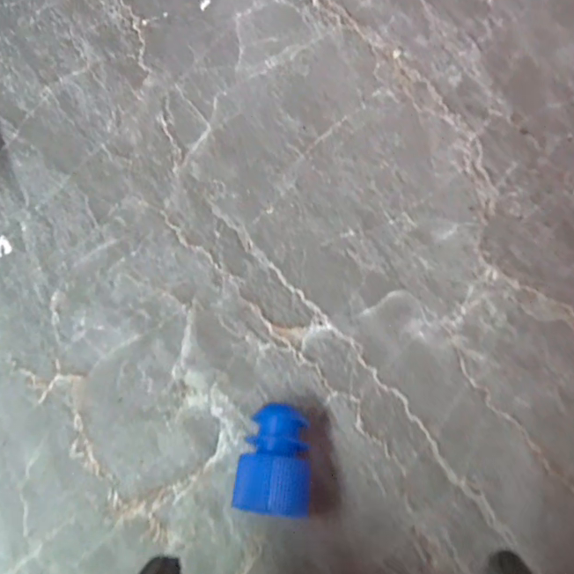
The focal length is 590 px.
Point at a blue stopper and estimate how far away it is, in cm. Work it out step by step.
Position in the image: (272, 477)
Edge pixels: (242, 455), (307, 463)
Size in pixels = sqrt((307 - 242)^2 + (463 - 455)^2) = 65 px
Real size: about 1.3 cm
Distance from the camera = focal length * real size / size in pixels = 590 * 1.3 / 65 = 11.8 cm
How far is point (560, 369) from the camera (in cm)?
14.5
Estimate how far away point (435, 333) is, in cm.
14.4
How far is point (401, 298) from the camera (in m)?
0.146
